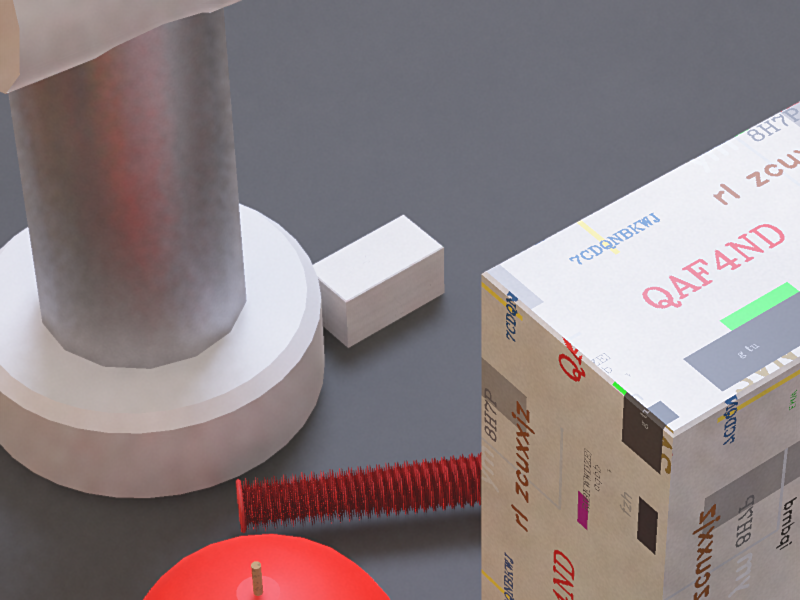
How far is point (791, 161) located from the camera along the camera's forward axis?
607 millimetres

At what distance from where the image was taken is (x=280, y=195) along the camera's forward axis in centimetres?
92.6

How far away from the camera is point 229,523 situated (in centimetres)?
82.2

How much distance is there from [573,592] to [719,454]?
65mm

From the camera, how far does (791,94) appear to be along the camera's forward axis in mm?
958

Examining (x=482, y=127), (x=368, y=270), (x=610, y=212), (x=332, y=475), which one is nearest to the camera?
(x=610, y=212)

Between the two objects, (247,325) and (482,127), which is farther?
(482,127)

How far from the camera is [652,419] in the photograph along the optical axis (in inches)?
21.78

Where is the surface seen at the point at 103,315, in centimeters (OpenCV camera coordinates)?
(-8.4, 0.4, 80.6)

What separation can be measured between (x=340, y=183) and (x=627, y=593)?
357 millimetres

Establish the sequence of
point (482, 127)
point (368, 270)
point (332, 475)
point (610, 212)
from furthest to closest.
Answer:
point (482, 127) → point (368, 270) → point (332, 475) → point (610, 212)

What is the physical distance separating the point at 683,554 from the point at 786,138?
97 mm

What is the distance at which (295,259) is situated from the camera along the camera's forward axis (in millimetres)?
852

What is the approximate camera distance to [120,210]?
0.778 m

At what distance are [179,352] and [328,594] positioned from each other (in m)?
0.130

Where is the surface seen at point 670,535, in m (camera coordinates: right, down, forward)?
(0.054, 0.047, 0.570)

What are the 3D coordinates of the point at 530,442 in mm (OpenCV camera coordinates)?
(28, 30, 600)

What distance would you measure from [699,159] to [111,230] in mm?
226

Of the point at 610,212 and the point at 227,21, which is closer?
the point at 610,212

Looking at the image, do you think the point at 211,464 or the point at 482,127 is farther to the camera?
the point at 482,127

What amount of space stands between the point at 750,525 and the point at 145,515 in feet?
0.914

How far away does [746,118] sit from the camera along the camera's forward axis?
950 millimetres

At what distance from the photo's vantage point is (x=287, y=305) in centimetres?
83.7
